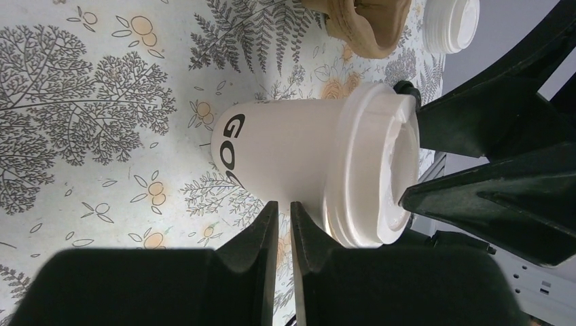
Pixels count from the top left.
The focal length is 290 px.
Operator: Would the gripper have to move left or right to meet the white lid at (377, 146)?
Robot: Right
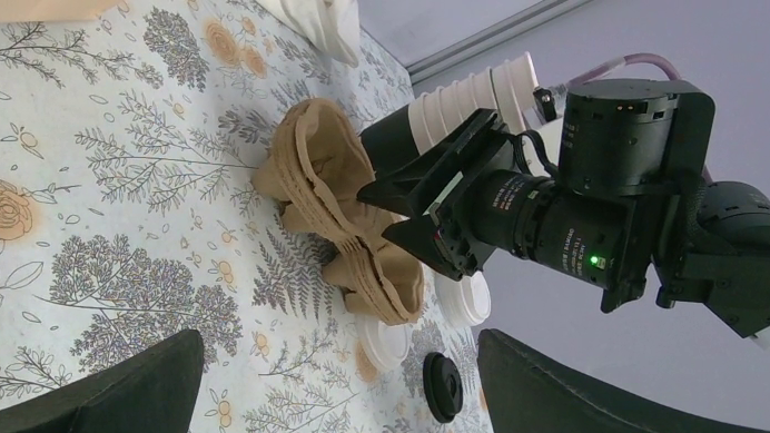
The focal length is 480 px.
Operator: Would the gripper have to move left or right to meet the white lid at (386, 340)?
Robot: Right
